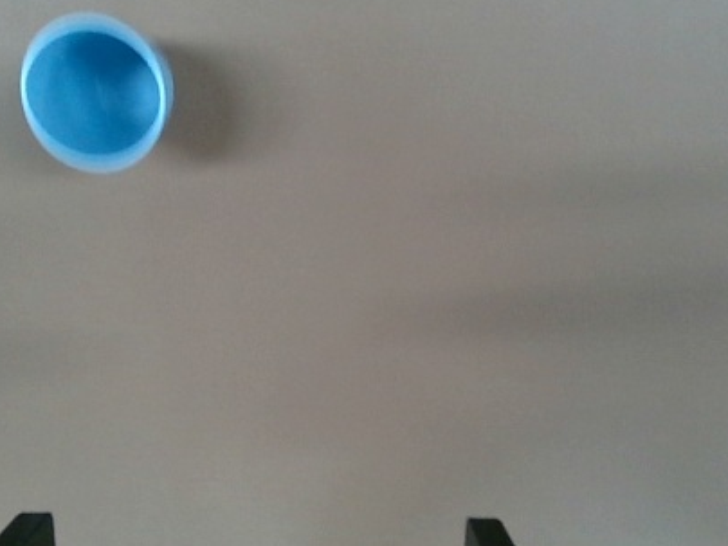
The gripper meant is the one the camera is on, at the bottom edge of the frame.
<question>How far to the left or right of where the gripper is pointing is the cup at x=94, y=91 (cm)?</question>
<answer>Approximately 13.4 cm left.</answer>
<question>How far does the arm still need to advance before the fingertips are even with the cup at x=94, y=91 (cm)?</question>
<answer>Looks like 32.7 cm.</answer>
